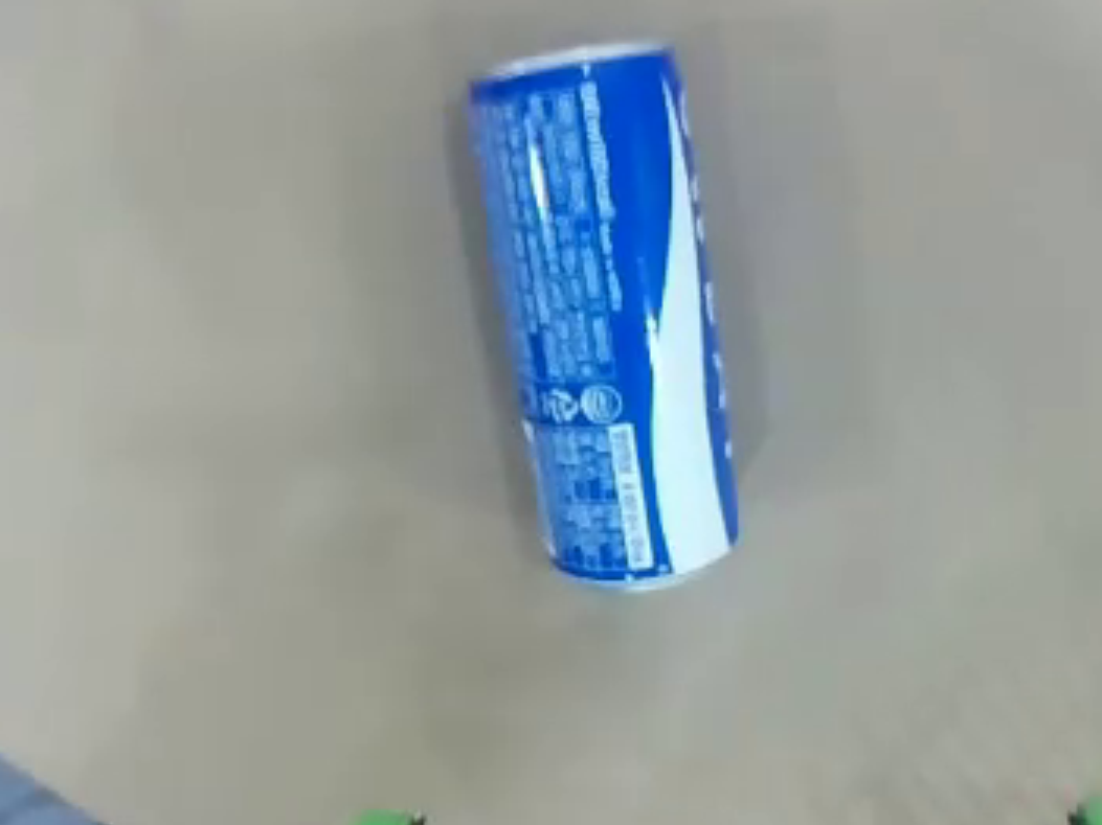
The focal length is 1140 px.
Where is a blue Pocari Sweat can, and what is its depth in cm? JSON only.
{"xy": [585, 155], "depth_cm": 24.9}
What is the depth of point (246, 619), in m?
0.34
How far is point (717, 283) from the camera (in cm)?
30.2
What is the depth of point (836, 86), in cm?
28.1
